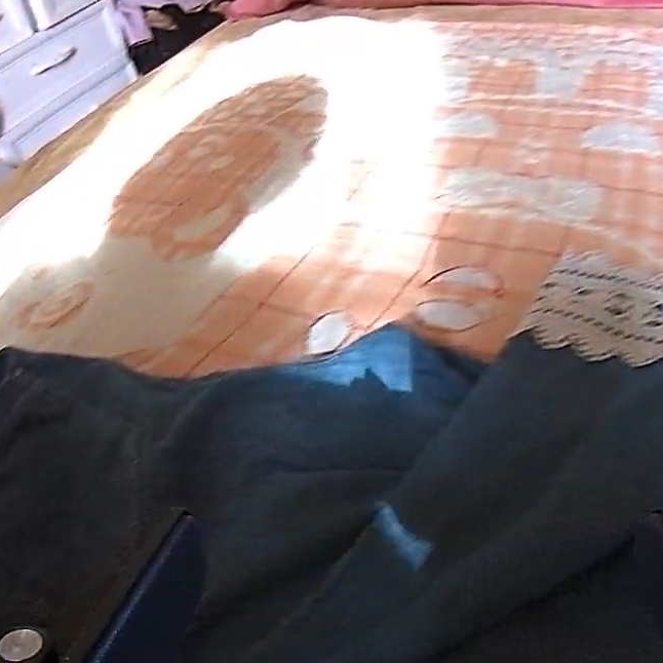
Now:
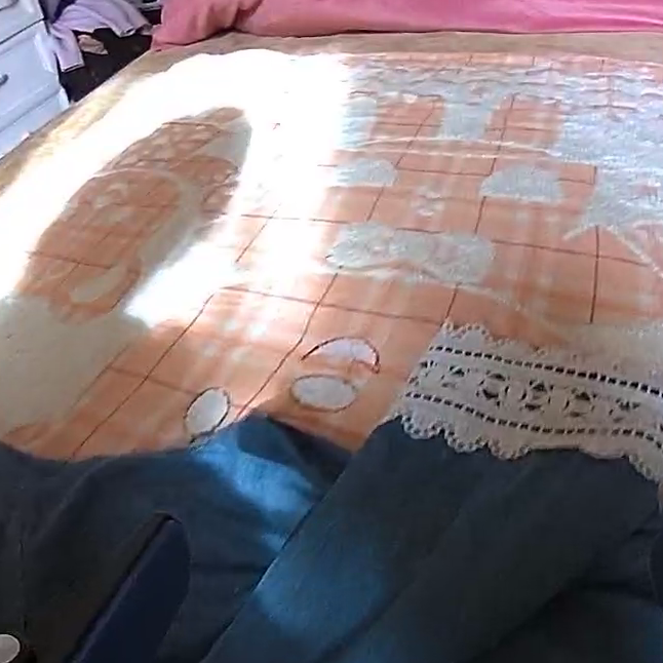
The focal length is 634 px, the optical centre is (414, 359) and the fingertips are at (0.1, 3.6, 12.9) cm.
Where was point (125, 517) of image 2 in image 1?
[252, 427]
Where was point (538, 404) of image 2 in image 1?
[660, 322]
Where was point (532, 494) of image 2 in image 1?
out of view
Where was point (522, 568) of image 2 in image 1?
out of view
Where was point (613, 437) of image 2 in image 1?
out of view
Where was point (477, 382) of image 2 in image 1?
[603, 300]
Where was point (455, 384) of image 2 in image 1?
[582, 301]
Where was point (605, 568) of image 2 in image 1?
out of view
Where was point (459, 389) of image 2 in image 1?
[587, 306]
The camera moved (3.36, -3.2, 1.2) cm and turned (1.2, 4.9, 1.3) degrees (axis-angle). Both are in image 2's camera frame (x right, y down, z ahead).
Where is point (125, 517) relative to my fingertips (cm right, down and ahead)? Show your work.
In image 1: (252, 427)
Lens distortion: too large to triangulate
Estimated depth ≈ 25.0 cm
Right of the camera ≈ -12.6 cm
Down from the camera ≈ 6.9 cm
Offset = (right, down, depth) - fingertips = (-12.6, 6.9, 25.0) - (0.1, 3.6, 12.9) = (-12.7, 3.3, 12.1) cm
Between the fingers? no
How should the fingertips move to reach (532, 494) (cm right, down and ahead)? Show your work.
In image 1: out of view, so can't triangulate
Estimated depth ≈ 21.6 cm
Right of the camera = (x - centre x) · depth / focal length = (532 - 414) · 21.6 / 634 = 4.0 cm
Down from the camera = (y - centre y) · depth / focal length = (494 - 359) · 21.6 / 634 = 4.6 cm
Offset = (right, down, depth) - fingertips = (4.0, 4.6, 21.6) - (0.1, 3.6, 12.9) = (3.9, 1.0, 8.7) cm
Between the fingers? no
